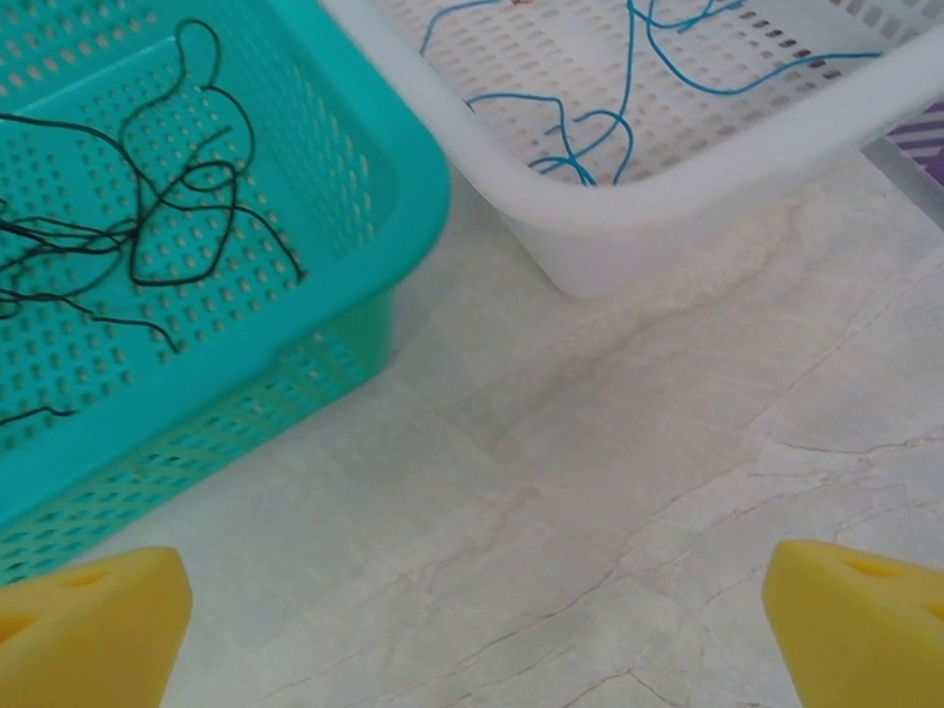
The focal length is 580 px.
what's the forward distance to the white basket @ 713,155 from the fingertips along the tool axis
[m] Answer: 0.078
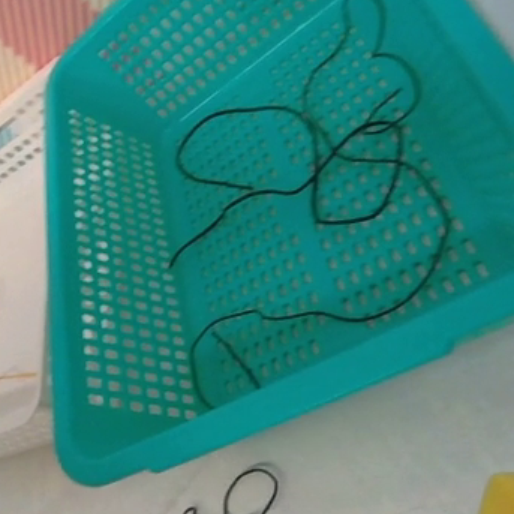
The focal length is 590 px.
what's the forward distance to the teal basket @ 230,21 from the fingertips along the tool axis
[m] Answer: 0.423
